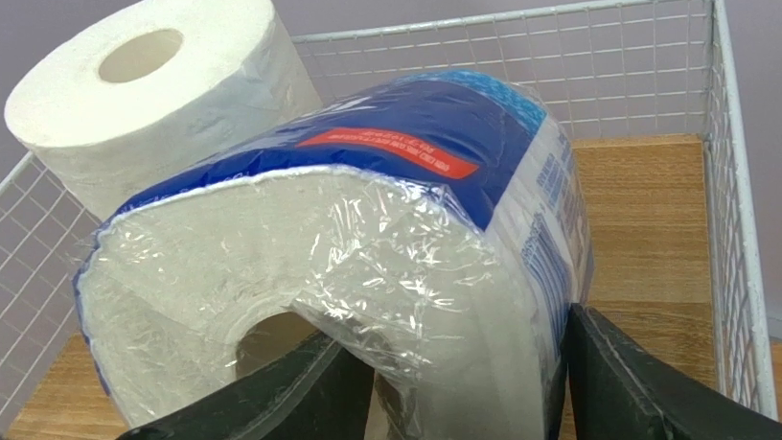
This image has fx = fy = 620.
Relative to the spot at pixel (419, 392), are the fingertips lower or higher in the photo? higher
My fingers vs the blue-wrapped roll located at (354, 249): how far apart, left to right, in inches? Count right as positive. -0.8
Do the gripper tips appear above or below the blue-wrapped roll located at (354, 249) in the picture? below
